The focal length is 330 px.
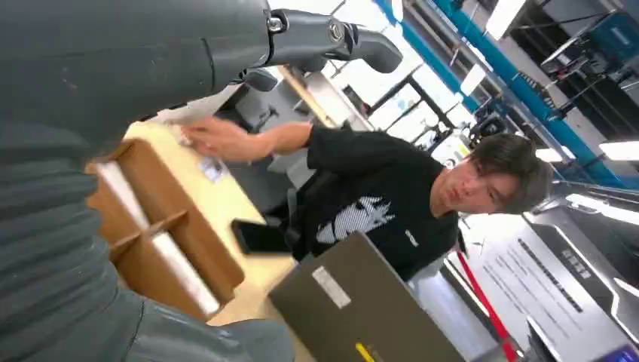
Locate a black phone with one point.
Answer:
(261,238)

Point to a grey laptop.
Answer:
(362, 313)

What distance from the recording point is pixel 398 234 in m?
0.801

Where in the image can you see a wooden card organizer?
[163, 226]

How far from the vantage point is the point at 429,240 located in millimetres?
794

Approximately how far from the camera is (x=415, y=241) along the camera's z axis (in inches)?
31.31
